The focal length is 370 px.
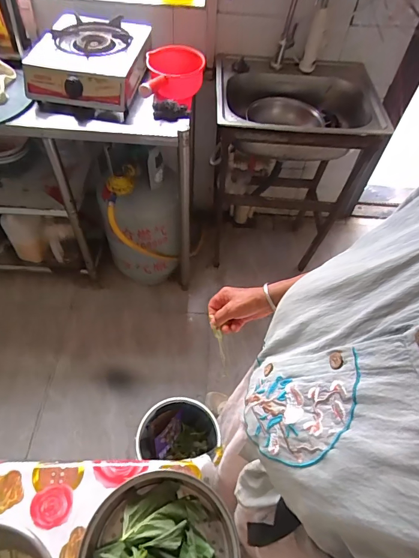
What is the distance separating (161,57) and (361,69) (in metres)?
0.746

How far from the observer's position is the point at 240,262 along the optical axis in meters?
1.825

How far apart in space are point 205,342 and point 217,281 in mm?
302

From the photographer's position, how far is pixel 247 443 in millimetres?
552

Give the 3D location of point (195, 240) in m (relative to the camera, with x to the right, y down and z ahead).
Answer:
(-0.070, -0.189, 1.822)

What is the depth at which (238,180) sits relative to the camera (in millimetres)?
1704

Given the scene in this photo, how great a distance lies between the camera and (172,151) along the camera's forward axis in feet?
4.050

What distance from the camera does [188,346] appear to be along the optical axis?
61.25 inches

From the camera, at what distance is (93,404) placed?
1.413m

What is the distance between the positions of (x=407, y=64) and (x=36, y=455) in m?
2.038

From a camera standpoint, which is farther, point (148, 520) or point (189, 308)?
point (189, 308)

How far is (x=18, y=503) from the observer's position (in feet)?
2.378

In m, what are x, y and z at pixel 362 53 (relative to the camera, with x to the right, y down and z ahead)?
(0.572, -0.846, 1.373)

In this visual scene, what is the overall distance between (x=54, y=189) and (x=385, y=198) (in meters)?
1.873

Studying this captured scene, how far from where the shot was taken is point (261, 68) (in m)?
1.342

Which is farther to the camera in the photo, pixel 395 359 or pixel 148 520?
pixel 148 520

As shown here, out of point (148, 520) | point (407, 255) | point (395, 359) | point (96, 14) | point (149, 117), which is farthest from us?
point (96, 14)

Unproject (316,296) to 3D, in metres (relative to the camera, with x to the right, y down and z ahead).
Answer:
(0.106, 0.017, 0.364)

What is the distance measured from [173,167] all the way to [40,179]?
0.508 metres

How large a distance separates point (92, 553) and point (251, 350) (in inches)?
38.06

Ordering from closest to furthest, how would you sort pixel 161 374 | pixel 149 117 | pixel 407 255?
pixel 407 255, pixel 149 117, pixel 161 374

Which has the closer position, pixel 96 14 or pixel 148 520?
pixel 148 520

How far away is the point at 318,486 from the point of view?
0.913 ft
